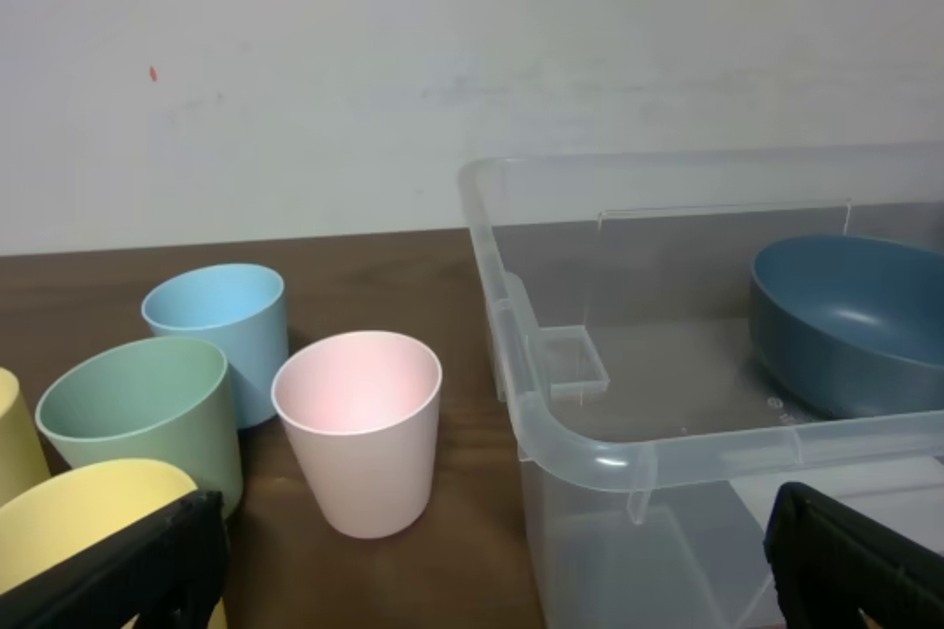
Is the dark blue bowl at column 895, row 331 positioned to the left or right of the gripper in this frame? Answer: right
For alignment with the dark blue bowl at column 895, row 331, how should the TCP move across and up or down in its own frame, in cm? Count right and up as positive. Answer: (28.3, -10.8)
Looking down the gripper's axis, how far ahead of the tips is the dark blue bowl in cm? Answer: 27.5
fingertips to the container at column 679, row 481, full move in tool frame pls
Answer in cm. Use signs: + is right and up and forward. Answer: (5.1, -3.2, 4.4)
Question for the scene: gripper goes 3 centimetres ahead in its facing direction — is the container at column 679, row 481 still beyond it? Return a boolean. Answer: true
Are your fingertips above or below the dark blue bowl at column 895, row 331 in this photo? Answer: below
